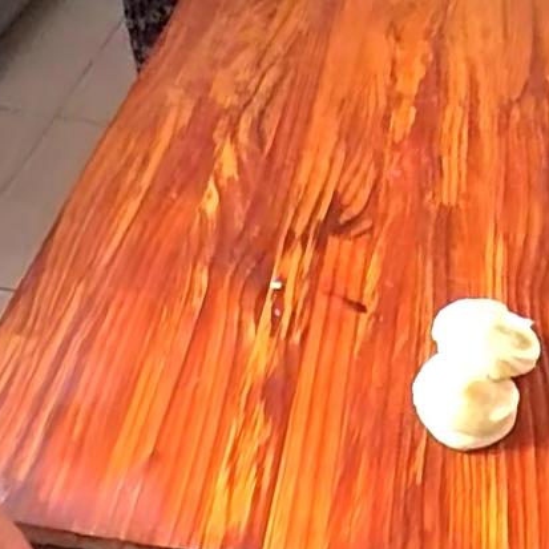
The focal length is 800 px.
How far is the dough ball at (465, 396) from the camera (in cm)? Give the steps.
Edge pixels: (411, 386), (514, 425)
Physical size ≈ 8.5 cm
Apparent size = √((514 - 411)² + (425 - 386)²) = 110 px
Depth = focal length × physical size / apparent size = 800 × 8.5 / 110 = 61.8 cm
